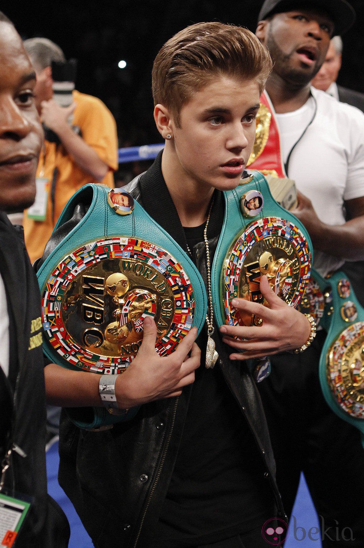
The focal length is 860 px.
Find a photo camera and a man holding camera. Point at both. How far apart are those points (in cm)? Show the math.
Photo camera: pixel (62, 92), depth ≈ 317.7 cm
Man holding camera: pixel (65, 141), depth ≈ 313.0 cm
Offset across the image ≈ 19.1 cm
Depth offset = 317.7 - 313.0 = 4.7 cm
Straight-line distance = sqrt(offset across the image^2 + depth offset^2) = sqrt(19.1^2 + 4.7^2) = 19.7 cm
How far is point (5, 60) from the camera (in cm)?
147.9
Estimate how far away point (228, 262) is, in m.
1.830
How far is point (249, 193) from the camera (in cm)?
188.4
